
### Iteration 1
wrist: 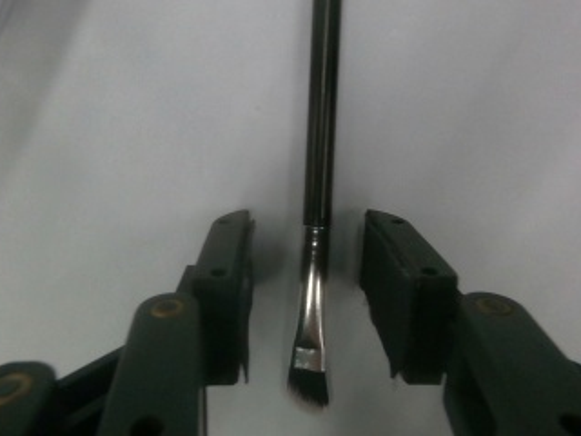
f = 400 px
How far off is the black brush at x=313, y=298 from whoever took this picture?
Maybe 10.9 cm.

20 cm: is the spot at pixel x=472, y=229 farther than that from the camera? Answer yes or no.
No

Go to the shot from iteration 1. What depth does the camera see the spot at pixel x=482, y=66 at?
10.5 cm from the camera.


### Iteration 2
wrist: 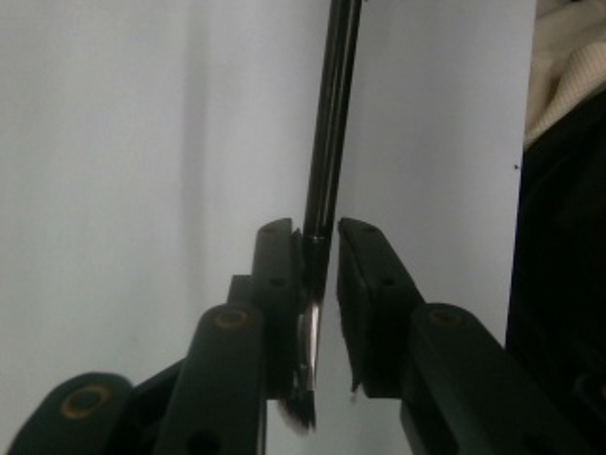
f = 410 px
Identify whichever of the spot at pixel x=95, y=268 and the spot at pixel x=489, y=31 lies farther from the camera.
The spot at pixel x=489, y=31 is the farther one.

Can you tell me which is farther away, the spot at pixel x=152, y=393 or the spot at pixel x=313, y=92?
The spot at pixel x=313, y=92 is more distant.


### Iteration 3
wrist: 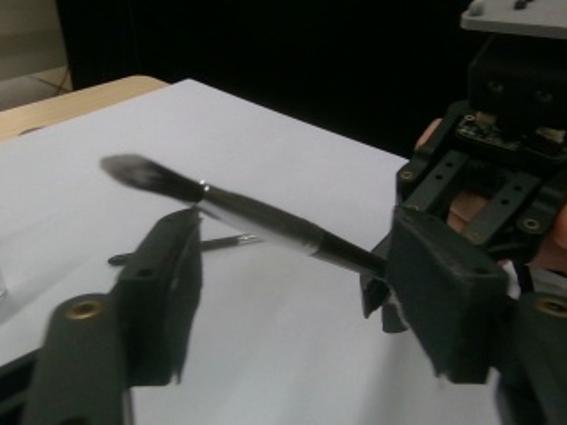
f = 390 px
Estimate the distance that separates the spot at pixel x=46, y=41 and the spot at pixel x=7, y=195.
Looks like 154.8 cm.

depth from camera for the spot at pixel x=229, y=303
It's roughly 27.3 cm from the lens.

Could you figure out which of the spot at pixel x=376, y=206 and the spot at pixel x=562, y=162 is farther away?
the spot at pixel x=376, y=206

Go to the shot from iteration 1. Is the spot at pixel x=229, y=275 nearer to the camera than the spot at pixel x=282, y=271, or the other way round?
The spot at pixel x=229, y=275, I think.

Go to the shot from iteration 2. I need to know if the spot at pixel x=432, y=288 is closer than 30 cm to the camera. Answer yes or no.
Yes

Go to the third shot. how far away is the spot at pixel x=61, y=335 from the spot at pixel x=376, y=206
I get 37.7 cm.

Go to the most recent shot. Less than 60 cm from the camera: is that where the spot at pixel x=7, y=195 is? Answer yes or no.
Yes

